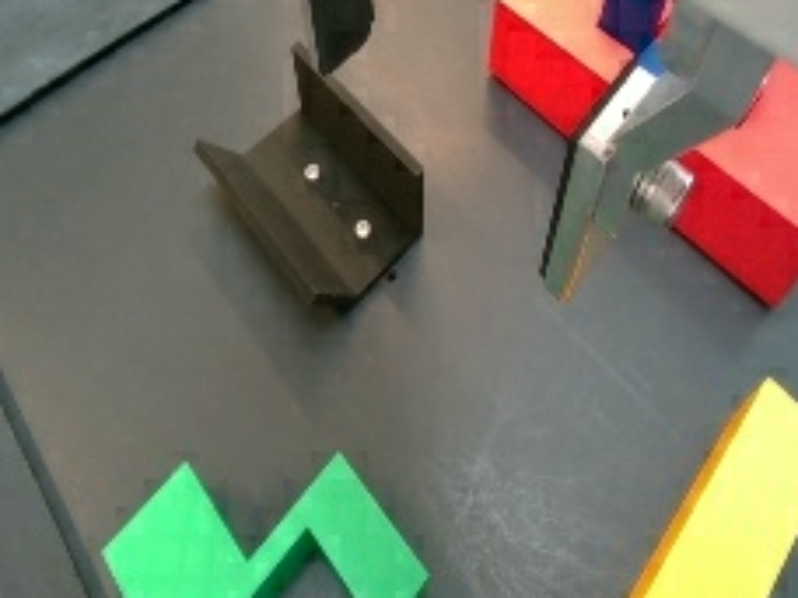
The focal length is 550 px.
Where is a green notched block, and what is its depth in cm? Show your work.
Pixel: (190, 592)
Opposite edges: (122, 593), (426, 572)
Size in the image = √((426 - 122)² + (593 - 572)²) = 305 px
Real size ≈ 13.5 cm
Depth = focal length · real size / size in the image = 550 · 13.5 / 305 = 24.3 cm
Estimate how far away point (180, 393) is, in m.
0.312
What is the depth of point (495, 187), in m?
0.378
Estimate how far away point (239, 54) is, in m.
0.438
